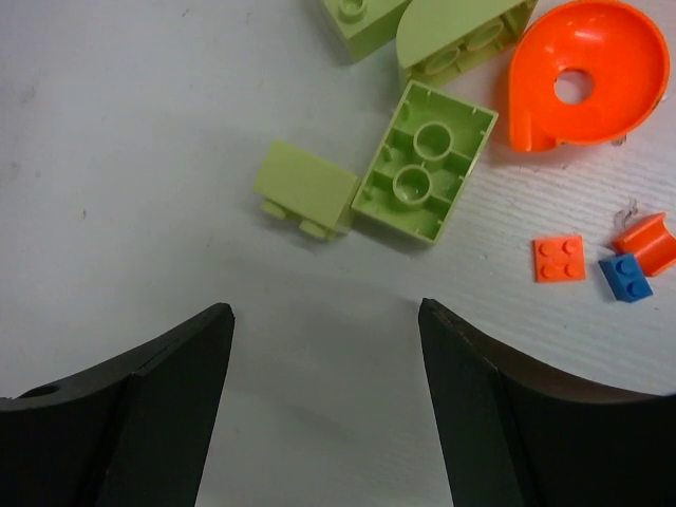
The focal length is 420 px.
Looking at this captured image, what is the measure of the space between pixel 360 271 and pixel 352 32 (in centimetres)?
8.8

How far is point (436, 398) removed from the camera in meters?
0.125

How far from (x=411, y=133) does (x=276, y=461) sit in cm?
13.8

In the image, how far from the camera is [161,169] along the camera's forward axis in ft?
0.593

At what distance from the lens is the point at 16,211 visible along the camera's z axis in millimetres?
195

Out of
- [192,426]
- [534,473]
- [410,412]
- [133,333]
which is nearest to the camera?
[534,473]

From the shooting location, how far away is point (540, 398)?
0.062 metres

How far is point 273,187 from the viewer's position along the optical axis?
0.138 metres

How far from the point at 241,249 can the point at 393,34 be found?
104 millimetres

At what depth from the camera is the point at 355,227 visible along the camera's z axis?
0.165 m

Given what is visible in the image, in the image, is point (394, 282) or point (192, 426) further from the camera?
point (394, 282)

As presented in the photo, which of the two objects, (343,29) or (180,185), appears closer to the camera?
(343,29)

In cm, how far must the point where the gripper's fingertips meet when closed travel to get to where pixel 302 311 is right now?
2.2

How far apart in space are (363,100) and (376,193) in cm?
4.4

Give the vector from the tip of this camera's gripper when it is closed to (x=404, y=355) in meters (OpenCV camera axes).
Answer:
(0.030, 0.019, 0.012)

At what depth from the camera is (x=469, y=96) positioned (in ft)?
0.515

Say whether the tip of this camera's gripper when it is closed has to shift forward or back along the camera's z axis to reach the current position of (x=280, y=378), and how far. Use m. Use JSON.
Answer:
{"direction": "forward", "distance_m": 0.021}

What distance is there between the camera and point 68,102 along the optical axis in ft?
0.624

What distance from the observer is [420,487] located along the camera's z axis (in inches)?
6.27

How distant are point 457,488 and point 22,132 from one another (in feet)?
0.762

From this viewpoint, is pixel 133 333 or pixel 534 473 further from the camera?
pixel 133 333

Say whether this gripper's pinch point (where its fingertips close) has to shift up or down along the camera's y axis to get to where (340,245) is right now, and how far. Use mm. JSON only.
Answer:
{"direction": "up", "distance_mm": 24}

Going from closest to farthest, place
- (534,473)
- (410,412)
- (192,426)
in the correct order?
(534,473) < (192,426) < (410,412)

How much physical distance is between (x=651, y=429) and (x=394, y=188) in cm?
10.7

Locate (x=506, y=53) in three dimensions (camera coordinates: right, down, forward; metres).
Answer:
(0.062, -0.076, 0.154)

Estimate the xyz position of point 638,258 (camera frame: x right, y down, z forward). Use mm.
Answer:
(102, 1, 141)

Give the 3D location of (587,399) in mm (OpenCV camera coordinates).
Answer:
(36, 21, 60)
